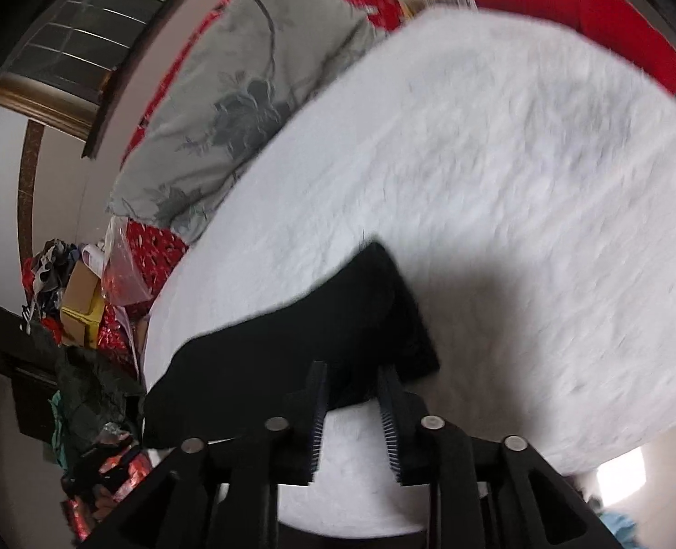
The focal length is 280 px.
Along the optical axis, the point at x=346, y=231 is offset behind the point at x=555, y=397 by 137 millimeters.
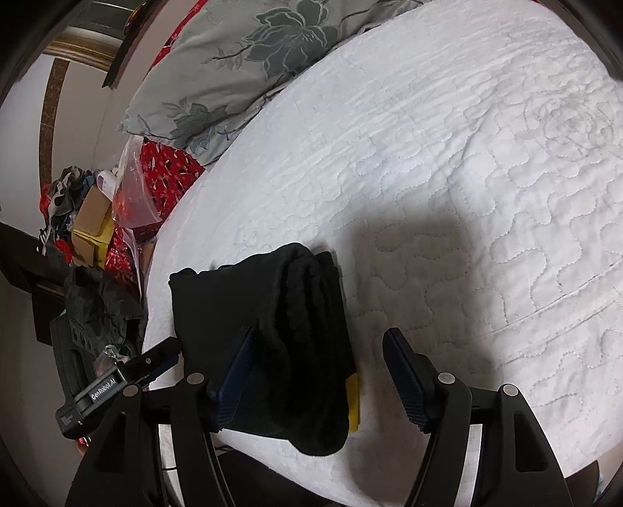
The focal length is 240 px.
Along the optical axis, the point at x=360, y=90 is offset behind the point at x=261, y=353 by 78 millimeters.
